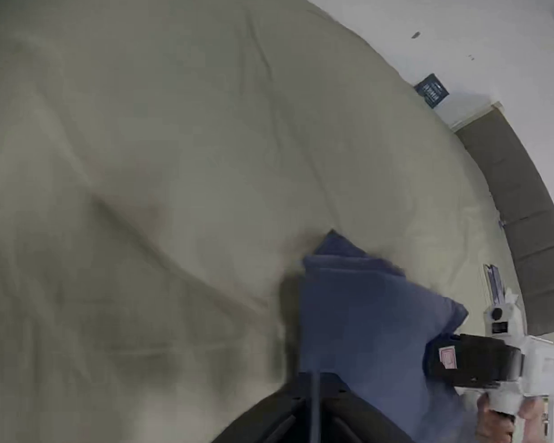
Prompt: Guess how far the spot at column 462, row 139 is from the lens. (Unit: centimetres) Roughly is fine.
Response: 107 centimetres.

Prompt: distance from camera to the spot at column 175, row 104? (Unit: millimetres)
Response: 173 millimetres.

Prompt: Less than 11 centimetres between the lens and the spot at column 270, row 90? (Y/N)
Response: N.

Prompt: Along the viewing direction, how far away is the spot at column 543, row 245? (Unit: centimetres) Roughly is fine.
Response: 61 centimetres.

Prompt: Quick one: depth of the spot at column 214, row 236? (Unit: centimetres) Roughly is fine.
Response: 15 centimetres.

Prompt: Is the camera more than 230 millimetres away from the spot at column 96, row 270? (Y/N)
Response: N.

